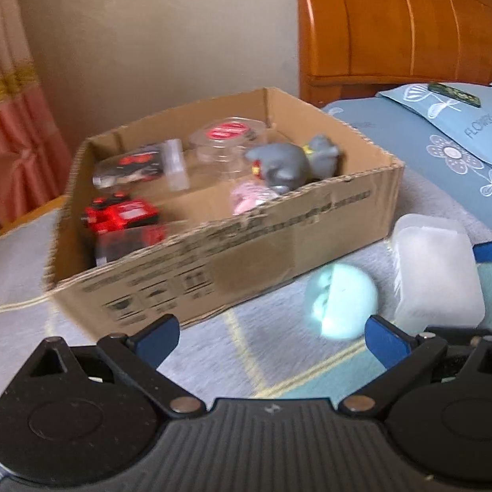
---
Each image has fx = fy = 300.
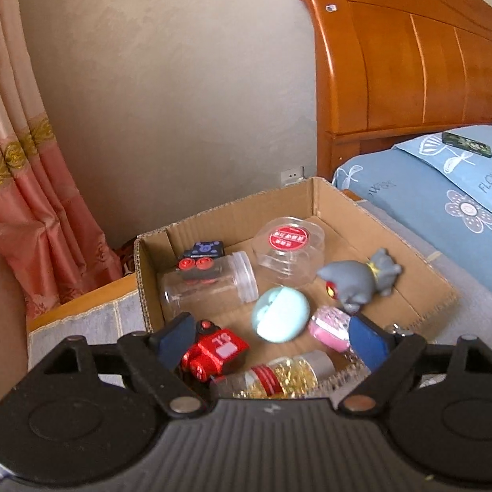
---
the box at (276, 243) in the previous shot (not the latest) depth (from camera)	7.3 in.
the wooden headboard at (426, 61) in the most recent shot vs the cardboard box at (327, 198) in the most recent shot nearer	The cardboard box.
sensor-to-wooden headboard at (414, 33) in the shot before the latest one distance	26.4 in.
